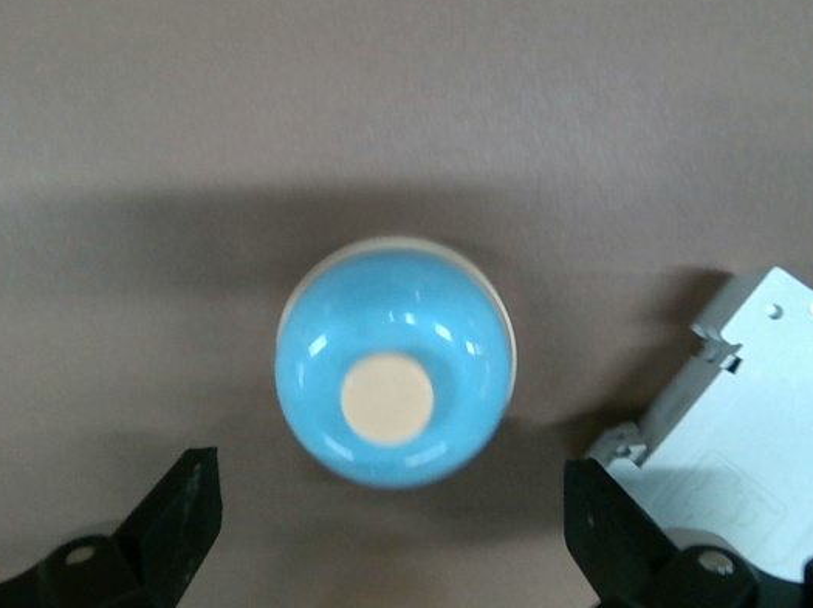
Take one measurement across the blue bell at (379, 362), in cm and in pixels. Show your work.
Actual size: about 5.7 cm
Edges: (276, 362), (514, 362)
Size in pixels = 514 - 276 = 238 px
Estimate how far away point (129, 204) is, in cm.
16.4
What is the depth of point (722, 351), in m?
0.148
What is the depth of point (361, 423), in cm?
12.9
